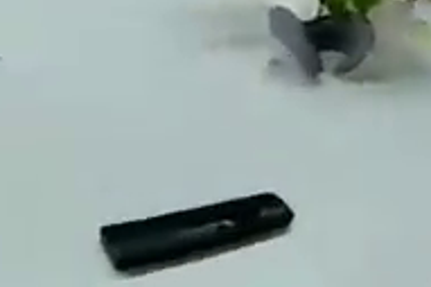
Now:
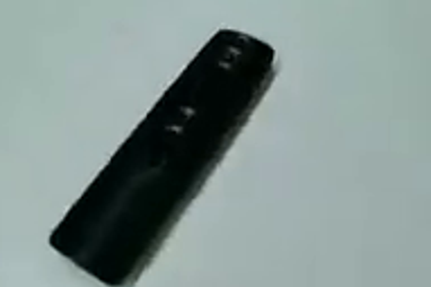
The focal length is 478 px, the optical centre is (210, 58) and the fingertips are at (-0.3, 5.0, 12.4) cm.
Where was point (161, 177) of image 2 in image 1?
[195, 239]
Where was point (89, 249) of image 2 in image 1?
[122, 249]
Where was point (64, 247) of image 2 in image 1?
[108, 237]
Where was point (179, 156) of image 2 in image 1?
[208, 237]
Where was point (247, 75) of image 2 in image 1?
[269, 224]
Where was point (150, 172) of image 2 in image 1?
[183, 233]
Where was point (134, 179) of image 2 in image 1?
[178, 232]
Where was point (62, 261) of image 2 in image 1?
[99, 242]
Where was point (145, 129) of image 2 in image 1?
[194, 214]
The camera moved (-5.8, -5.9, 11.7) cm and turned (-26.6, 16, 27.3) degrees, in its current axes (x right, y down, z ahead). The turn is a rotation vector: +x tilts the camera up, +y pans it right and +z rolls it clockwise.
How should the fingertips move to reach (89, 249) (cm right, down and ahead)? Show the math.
Same point in image 1: (122, 249)
Lens distortion: significant, but it mostly cancels in the depth
With the camera's turn undone = (122, 249) rotated by (26.6, -16, -27.3) degrees = (38, 79)
Parallax in y = 79 - 249 = -170 px
Pixels from centre = 79 - 58 = 21 px
Depth = (focal length * move down - pixels from centre * move ahead) / parallax = (478 * (-5.9) - 21 * 11.7) / (-170) = (-2820.2 - 245.7) / (-170) = -3065.9 / (-170) = 18.0 cm
Right of the camera ≈ -5.0 cm
Down from the camera ≈ 7.8 cm
From the fingertips = (right, down, depth) - fingertips = (-5.0, 7.8, 18.0) - (-0.3, 5.0, 12.4) = (-4.7, 2.8, 5.6) cm
Between the fingers? no
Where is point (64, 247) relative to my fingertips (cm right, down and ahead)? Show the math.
Same point in image 1: (108, 237)
Lens distortion: significant, but it mostly cancels in the depth
With the camera's turn undone = (108, 237) rotated by (26.6, -16, -27.3) degrees = (19, 77)
Parallax in y = 77 - 247 = -170 px
Pixels from centre = 77 - 58 = 19 px
Depth = (focal length * move down - pixels from centre * move ahead) / parallax = (478 * (-5.9) - 19 * 11.7) / (-170) = (-2820.2 - 222.3) / (-170) = -3042.5 / (-170) = 17.9 cm
Right of the camera ≈ -6.0 cm
Down from the camera ≈ 7.7 cm
From the fingertips = (right, down, depth) - fingertips = (-6.0, 7.7, 17.9) - (-0.3, 5.0, 12.4) = (-5.7, 2.7, 5.5) cm
Between the fingers? no
